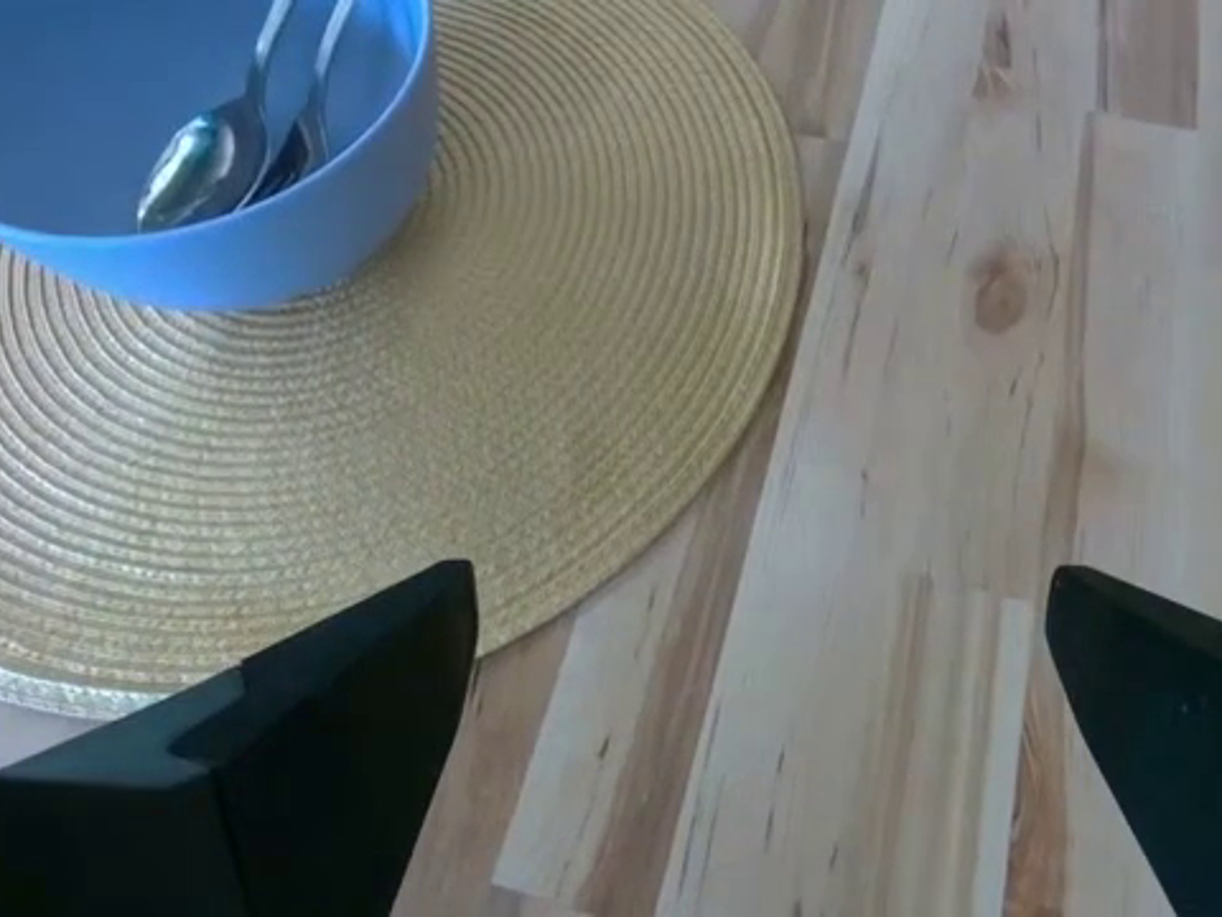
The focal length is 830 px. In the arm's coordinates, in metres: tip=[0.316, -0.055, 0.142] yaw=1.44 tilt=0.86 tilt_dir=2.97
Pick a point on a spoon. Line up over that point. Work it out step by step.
Spoon: at (202, 164)
Spot straight below the gripper: (722, 779)
Error right in the image: about -0.174 m
Error up in the image: about 0.187 m
Image right, in the arm's axes = (cos(yaw), sin(yaw)) = (cos(1.44), sin(1.44)) = (0.130, 0.991)
Image up, in the arm's axes = (-sin(yaw), cos(yaw)) = (-0.991, 0.130)
Move = error right * image right + error up * image up = -0.174 * (0.130, 0.991) + 0.187 * (-0.991, 0.130) = (-0.208, -0.148) m
New position = tip + move = (0.316, -0.055) + (-0.208, -0.148) = (0.108, -0.203) m
Length of the move = sqrt((-0.208)^2 + (-0.148)^2) = 0.255 m
Lined up to begin with (within 0.02 m)? 0.255 >= 0.02, so no
